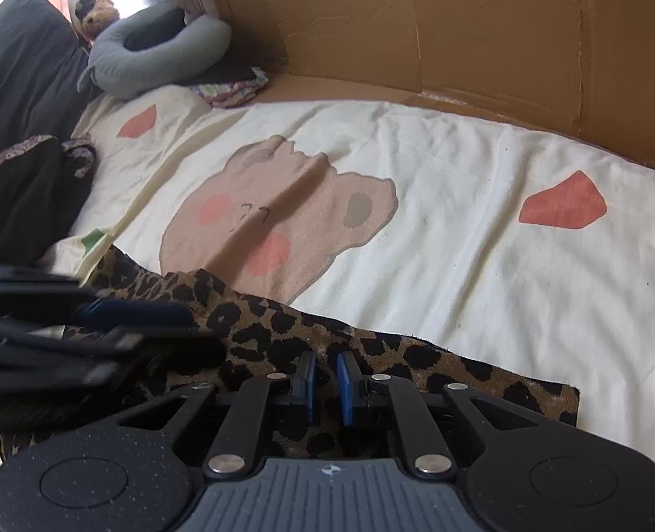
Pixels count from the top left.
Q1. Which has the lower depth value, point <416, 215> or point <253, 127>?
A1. It's point <416, 215>.

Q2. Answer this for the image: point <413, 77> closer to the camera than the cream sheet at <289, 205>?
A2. nope

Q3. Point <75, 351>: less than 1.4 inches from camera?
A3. nope

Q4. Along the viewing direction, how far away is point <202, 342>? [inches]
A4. Point <202, 342> sits about 5.5 inches away.

